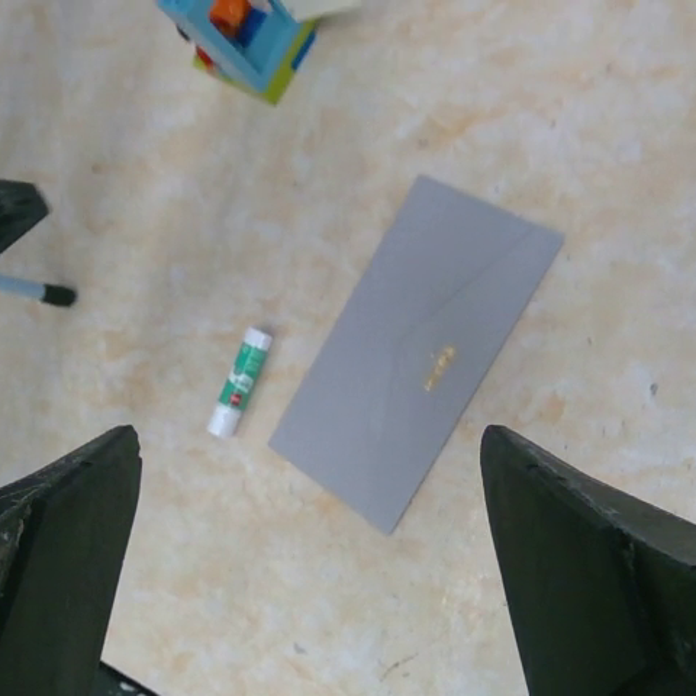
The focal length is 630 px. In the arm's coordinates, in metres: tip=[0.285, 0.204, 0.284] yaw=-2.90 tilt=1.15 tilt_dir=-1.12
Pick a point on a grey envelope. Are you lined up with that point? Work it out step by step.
Grey envelope: pixel (464, 257)
Going straight down, the gripper lands at: (498, 480)
Error right in the image ≈ -0.012 m
Error up in the image ≈ 0.145 m
Image right, in the arm's axes = (cos(yaw), sin(yaw)) = (cos(-2.90), sin(-2.90)) = (-0.971, -0.239)
Image up, in the arm's axes = (-sin(yaw), cos(yaw)) = (0.239, -0.971)
Move = error right × image right + error up × image up = -0.012 × (-0.971, -0.239) + 0.145 × (0.239, -0.971) = (0.046, -0.138) m
New position = tip + move = (0.285, 0.204) + (0.046, -0.138) = (0.331, 0.066) m
Distance to move = √(0.046² + (-0.138)²) = 0.145 m
Lined up (within 0.02 m)? 0.145 ≥ 0.02, so no
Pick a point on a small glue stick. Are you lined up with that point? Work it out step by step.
Small glue stick: pixel (234, 398)
Going straight down, the gripper lands at: (498, 480)
Error right in the image ≈ -0.181 m
Error up in the image ≈ 0.059 m
Image right, in the arm's axes = (cos(yaw), sin(yaw)) = (cos(-2.90), sin(-2.90)) = (-0.971, -0.239)
Image up, in the arm's axes = (-sin(yaw), cos(yaw)) = (0.239, -0.971)
Move = error right × image right + error up × image up = -0.181 × (-0.971, -0.239) + 0.059 × (0.239, -0.971) = (0.190, -0.014) m
New position = tip + move = (0.285, 0.204) + (0.190, -0.014) = (0.475, 0.190) m
Distance to move = √(0.190² + (-0.014)²) = 0.191 m
Lined up (within 0.02 m)? 0.191 ≥ 0.02, so no
